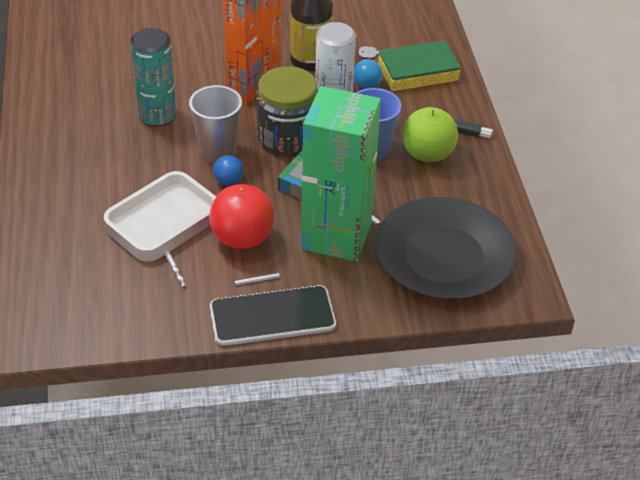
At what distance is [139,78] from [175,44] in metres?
0.206

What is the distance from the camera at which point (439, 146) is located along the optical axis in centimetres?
158.9

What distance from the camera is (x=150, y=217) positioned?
60.70 inches

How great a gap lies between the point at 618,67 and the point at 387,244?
195.3 centimetres

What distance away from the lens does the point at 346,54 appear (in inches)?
63.40

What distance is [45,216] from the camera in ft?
5.061

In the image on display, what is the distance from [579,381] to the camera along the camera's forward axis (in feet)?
3.605

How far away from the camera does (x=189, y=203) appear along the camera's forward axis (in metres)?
1.561

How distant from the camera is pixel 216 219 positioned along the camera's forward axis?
1.471 m

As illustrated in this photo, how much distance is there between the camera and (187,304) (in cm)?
144.4

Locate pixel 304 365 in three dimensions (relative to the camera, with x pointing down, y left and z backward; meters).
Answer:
(0.264, 0.033, -2.511)

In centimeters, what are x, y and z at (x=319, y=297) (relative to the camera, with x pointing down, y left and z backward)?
(7.0, 0.1, -144.6)

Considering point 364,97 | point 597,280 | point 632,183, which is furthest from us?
point 632,183

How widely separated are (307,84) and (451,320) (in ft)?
1.259

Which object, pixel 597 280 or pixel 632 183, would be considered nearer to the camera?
pixel 597 280

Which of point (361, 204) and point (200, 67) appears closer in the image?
point (361, 204)

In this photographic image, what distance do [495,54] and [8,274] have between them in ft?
6.823
